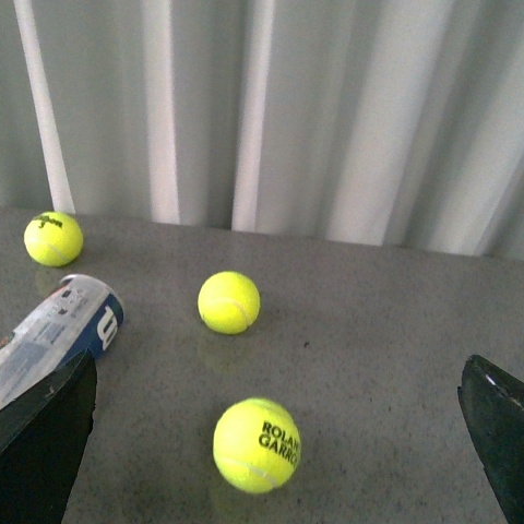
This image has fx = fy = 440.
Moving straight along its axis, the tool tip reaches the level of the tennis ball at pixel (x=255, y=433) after 5 in.
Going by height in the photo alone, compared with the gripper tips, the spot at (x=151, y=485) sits lower.
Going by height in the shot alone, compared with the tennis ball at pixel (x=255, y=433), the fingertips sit higher.
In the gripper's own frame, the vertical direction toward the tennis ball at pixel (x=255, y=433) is down.
